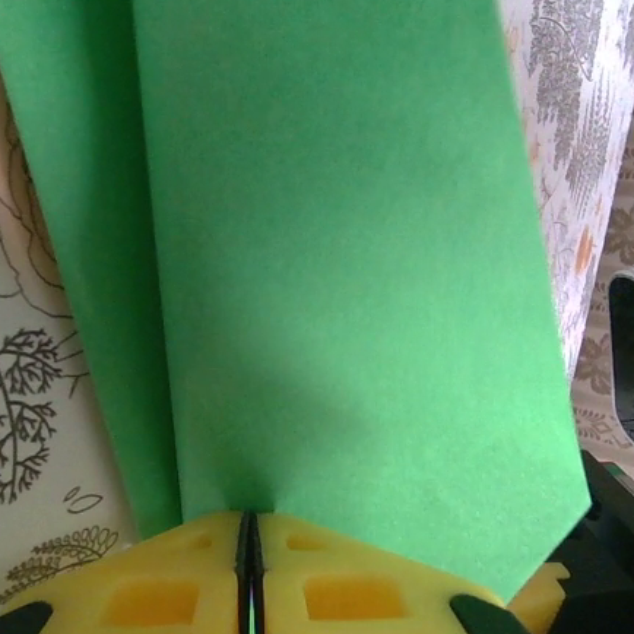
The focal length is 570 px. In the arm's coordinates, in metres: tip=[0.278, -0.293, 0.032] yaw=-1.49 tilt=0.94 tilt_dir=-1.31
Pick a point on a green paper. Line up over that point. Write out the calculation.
Green paper: pixel (367, 364)
Going straight down, the gripper lands at: (176, 503)
Gap right in the image ≈ 0.013 m
Gap up in the image ≈ 0.029 m
Image right, in the arm's axes = (cos(yaw), sin(yaw)) = (cos(-1.49), sin(-1.49)) = (0.081, -0.997)
Image up, in the arm's axes = (-sin(yaw), cos(yaw)) = (0.997, 0.081)
Move = gap right * image right + gap up * image up = 0.013 * (0.081, -0.997) + 0.029 * (0.997, 0.081) = (0.030, -0.011) m
New position = tip + move = (0.278, -0.293) + (0.030, -0.011) = (0.308, -0.304) m
Length of the move = sqrt(0.030^2 + (-0.011)^2) = 0.032 m
Lined up already (within 0.02 m)? 0.032 >= 0.02, so no
